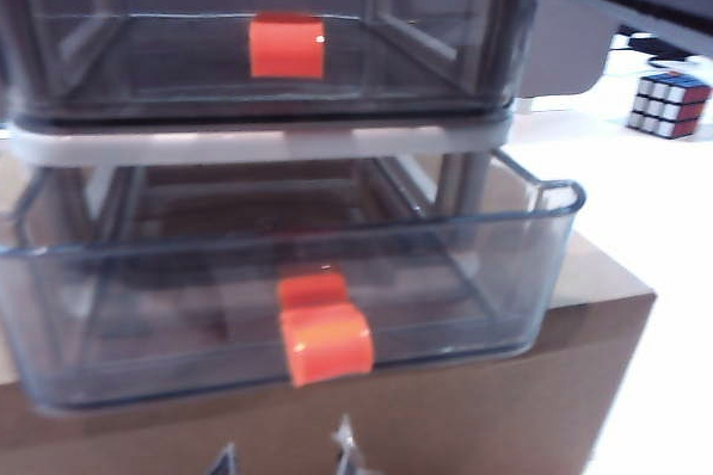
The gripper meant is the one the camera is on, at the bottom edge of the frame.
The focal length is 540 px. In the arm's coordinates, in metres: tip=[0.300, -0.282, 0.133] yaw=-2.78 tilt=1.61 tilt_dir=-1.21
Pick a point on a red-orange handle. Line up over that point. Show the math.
Red-orange handle: at (326, 341)
Where the gripper would land: below the picture
Error right in the picture ≈ 0.005 m
Error up in the picture ≈ 0.027 m
Picture right, in the arm's axes = (cos(yaw), sin(yaw)) = (cos(-2.78), sin(-2.78)) = (-0.935, -0.354)
Picture up, in the arm's axes = (-sin(yaw), cos(yaw)) = (0.354, -0.935)
Move = error right × picture right + error up × picture up = 0.005 × (-0.935, -0.354) + 0.027 × (0.354, -0.935) = (0.005, -0.027) m
Goal = tip + move = (0.300, -0.282) + (0.005, -0.027) = (0.305, -0.309) m
Distance to move = √(0.005² + (-0.027)²) = 0.027 m
Lined up to begin with (within 0.02 m)? 0.027 ≥ 0.02, so no
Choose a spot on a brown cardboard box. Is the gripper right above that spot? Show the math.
Brown cardboard box: at (523, 374)
Where the gripper would land: below the picture
Error right in the picture ≈ 0.068 m
Error up in the picture ≈ 0.074 m
Picture right, in the arm's axes = (cos(yaw), sin(yaw)) = (cos(-2.78), sin(-2.78)) = (-0.935, -0.354)
Picture up, in the arm's axes = (-sin(yaw), cos(yaw)) = (0.354, -0.935)
Move = error right × picture right + error up × picture up = 0.068 × (-0.935, -0.354) + 0.074 × (0.354, -0.935) = (-0.037, -0.093) m
Goal = tip + move = (0.300, -0.282) + (-0.037, -0.093) = (0.263, -0.375) m
Distance to move = √((-0.037)² + (-0.093)²) = 0.100 m
Lined up (within 0.02 m)? 0.100 ≥ 0.02, so no
